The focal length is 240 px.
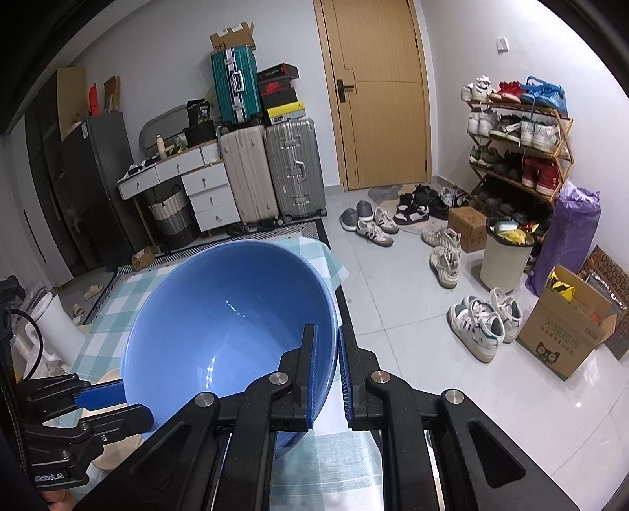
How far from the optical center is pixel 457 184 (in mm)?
2137

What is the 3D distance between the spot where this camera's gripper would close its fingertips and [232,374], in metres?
0.116

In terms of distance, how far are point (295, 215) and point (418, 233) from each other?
0.994 m

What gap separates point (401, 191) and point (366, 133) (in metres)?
0.696

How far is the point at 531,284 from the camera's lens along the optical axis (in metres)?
1.007

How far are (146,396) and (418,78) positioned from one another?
2.888 m

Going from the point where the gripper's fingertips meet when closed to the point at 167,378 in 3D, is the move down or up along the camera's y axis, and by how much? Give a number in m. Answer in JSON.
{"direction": "down", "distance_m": 0.052}

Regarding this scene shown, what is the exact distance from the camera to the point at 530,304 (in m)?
0.934

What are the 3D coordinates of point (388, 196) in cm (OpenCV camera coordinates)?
(60.6, -74.0, 222.8)

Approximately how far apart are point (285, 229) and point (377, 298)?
1048 millimetres

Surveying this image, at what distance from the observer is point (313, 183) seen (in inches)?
72.03

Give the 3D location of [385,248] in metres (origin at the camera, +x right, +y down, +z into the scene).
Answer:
(0.379, -0.154, 1.521)

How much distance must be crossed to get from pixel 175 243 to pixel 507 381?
257.5cm

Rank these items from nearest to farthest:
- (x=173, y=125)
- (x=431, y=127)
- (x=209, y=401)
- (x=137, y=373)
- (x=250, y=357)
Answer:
1. (x=209, y=401)
2. (x=137, y=373)
3. (x=250, y=357)
4. (x=173, y=125)
5. (x=431, y=127)

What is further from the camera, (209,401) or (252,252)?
(252,252)

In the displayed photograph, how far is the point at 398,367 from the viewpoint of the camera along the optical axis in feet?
2.852

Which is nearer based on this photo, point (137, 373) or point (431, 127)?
point (137, 373)

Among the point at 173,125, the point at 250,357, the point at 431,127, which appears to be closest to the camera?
the point at 250,357

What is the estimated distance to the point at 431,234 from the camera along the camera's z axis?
145.8cm

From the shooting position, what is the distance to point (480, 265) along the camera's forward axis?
1244 millimetres

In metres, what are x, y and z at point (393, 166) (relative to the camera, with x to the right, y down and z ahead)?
(0.728, -1.140, 2.373)

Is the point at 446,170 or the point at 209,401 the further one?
the point at 446,170

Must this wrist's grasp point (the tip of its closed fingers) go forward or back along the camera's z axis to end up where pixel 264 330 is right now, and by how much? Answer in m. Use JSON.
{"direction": "forward", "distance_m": 0.074}

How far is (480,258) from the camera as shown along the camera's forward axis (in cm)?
129.3

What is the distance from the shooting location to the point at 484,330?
2.474 feet

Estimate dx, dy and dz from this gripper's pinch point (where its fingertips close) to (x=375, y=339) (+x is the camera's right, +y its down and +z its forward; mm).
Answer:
(208, 254, 867)

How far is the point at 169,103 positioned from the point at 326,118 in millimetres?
1592
